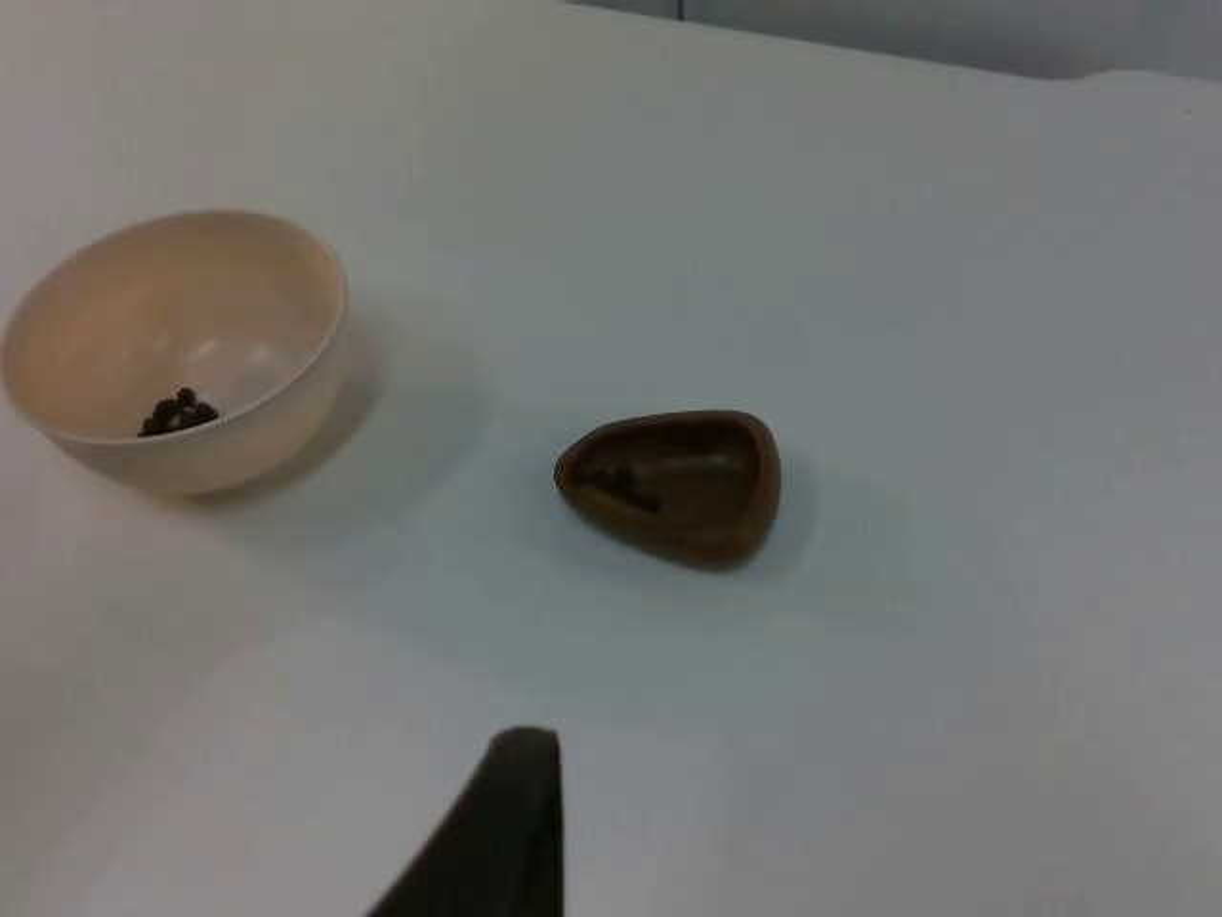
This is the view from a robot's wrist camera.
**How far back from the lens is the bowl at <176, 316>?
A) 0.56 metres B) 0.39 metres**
A

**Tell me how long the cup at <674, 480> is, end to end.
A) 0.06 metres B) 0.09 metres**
B

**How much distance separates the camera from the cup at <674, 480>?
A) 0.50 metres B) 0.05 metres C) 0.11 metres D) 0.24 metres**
A

